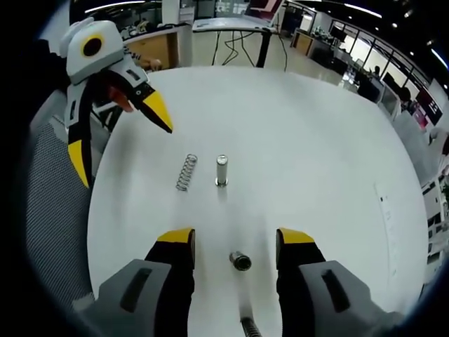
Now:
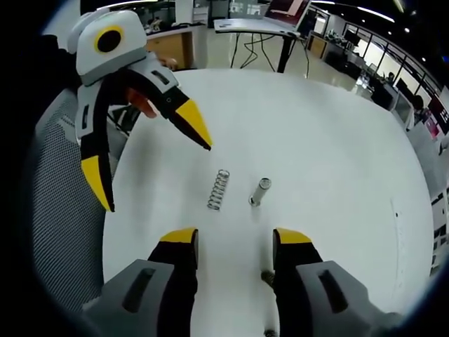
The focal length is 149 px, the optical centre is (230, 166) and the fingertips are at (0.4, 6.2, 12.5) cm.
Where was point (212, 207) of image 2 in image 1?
[180, 188]
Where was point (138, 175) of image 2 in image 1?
[118, 167]
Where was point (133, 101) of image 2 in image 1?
[114, 98]
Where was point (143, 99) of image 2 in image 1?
[122, 96]
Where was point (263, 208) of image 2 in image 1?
[229, 189]
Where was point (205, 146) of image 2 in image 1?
[167, 130]
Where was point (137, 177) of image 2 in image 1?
[117, 169]
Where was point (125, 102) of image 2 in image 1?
[108, 100]
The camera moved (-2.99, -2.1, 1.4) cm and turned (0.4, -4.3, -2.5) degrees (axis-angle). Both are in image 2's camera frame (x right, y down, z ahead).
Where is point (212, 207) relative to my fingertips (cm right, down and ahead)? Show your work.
In image 1: (180, 188)
Lens distortion: too large to triangulate
Depth by eye ≈ 18.1 cm
Right of the camera = (x - centre x) · depth / focal length = (212 - 230) · 18.1 / 149 = -2.2 cm
Down from the camera = (y - centre y) · depth / focal length = (207 - 166) · 18.1 / 149 = 5.0 cm
Offset = (right, down, depth) - fingertips = (-2.2, 5.0, 18.1) - (0.4, 6.2, 12.5) = (-2.6, -1.2, 5.6) cm
Between the fingers? no
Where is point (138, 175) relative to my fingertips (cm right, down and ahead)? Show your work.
In image 1: (118, 167)
Lens distortion: too large to triangulate
Depth by eye ≈ 19.8 cm
Right of the camera ≈ -14.2 cm
Down from the camera ≈ 1.5 cm
Offset = (right, down, depth) - fingertips = (-14.2, 1.5, 19.8) - (0.4, 6.2, 12.5) = (-14.6, -4.7, 7.3) cm
Between the fingers? no
